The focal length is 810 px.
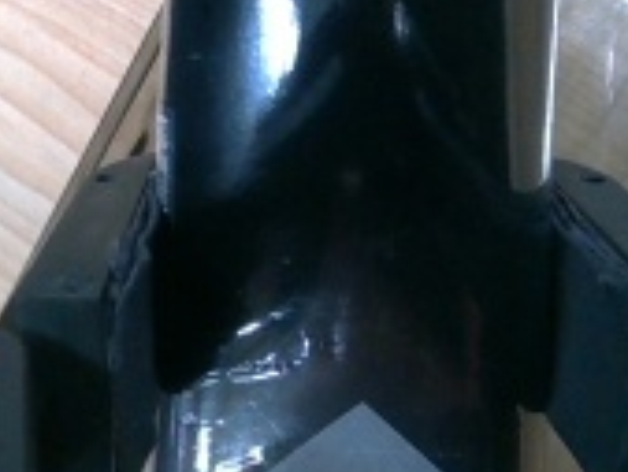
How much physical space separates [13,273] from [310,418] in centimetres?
18.1

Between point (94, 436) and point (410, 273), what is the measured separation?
0.109 ft

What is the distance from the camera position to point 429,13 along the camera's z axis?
75mm

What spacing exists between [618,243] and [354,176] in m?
0.027

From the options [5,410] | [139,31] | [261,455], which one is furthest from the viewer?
[139,31]

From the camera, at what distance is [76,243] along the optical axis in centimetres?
7.9

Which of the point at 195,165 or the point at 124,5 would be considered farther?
the point at 124,5

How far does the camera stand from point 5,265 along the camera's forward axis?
239mm

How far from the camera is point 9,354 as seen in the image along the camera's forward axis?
0.068 metres

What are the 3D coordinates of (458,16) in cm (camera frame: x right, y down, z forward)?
(1.4, -2.1, 7.6)

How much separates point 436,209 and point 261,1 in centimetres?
2.6

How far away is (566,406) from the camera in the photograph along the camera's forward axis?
0.287 feet

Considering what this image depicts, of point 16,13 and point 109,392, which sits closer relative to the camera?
point 109,392

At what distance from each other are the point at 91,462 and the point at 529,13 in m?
0.060

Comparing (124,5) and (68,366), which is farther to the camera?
(124,5)

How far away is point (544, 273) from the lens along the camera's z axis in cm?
8.7

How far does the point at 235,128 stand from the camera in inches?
3.11

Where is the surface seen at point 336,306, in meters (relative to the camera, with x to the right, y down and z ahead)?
(0.002, 0.007, 0.080)

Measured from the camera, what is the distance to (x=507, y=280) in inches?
3.26

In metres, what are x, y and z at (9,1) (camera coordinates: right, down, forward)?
(-0.090, -0.069, 0.230)

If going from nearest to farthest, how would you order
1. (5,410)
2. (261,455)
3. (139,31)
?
(5,410) → (261,455) → (139,31)

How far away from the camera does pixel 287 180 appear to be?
0.079 metres
